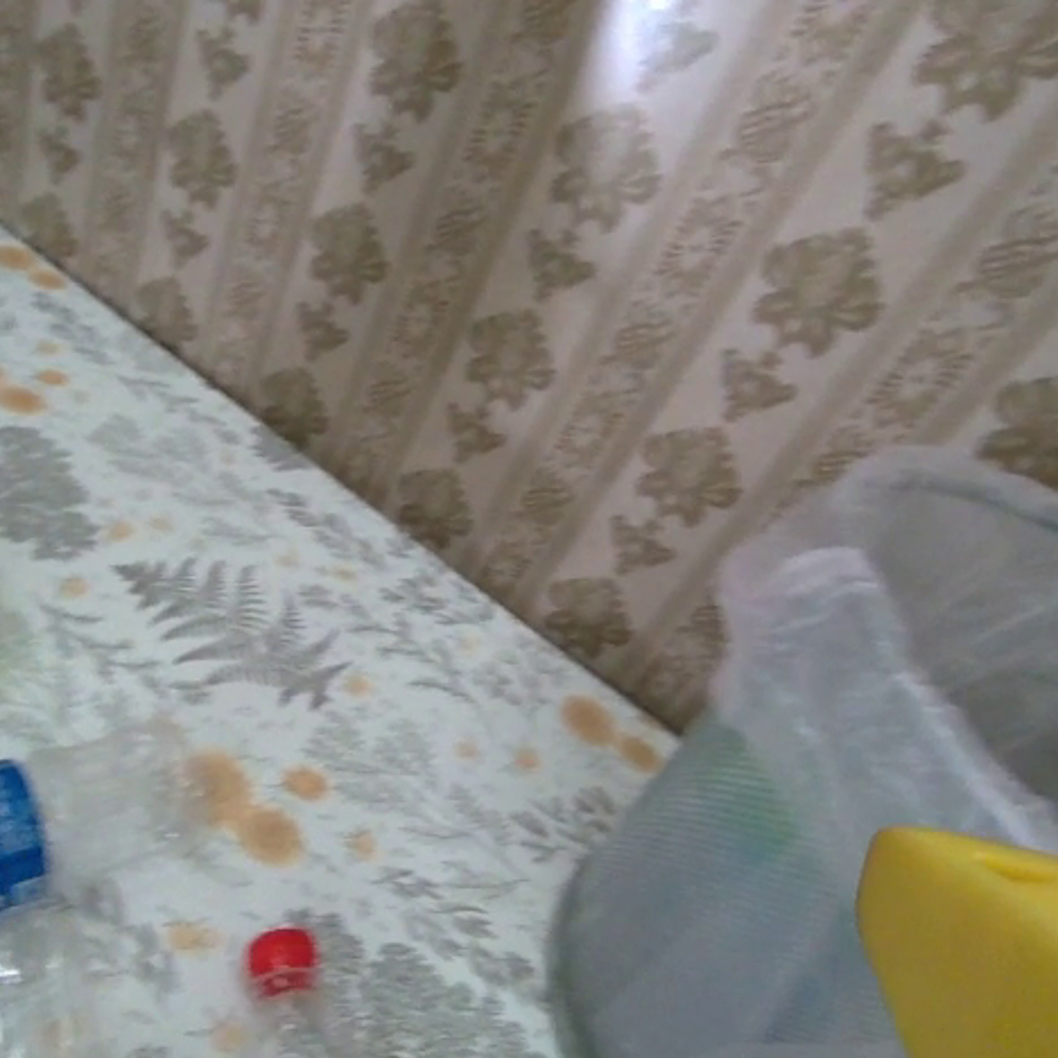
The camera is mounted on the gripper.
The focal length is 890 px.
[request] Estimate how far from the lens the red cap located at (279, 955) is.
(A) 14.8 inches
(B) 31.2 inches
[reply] A
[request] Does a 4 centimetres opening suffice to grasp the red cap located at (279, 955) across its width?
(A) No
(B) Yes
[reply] B
